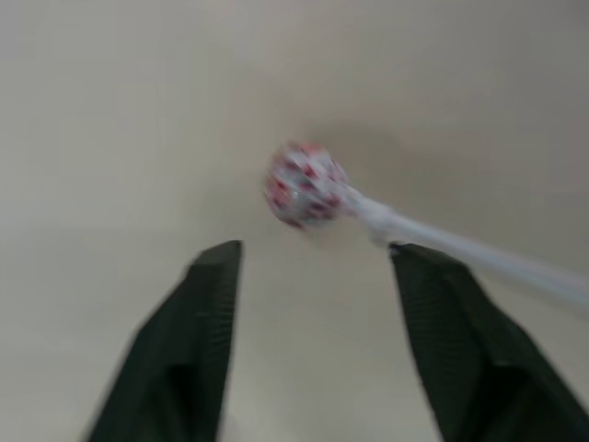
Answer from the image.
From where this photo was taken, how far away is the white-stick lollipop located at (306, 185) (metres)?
Maybe 0.105 m.
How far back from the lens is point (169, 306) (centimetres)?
Estimated at 7.2 cm.
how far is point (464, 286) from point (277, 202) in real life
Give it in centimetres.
approx 5.7 cm
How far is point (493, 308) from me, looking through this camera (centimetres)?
Around 6.7 cm.
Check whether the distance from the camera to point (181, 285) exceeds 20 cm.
no
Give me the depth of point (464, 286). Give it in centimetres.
Close to 7.0 cm.
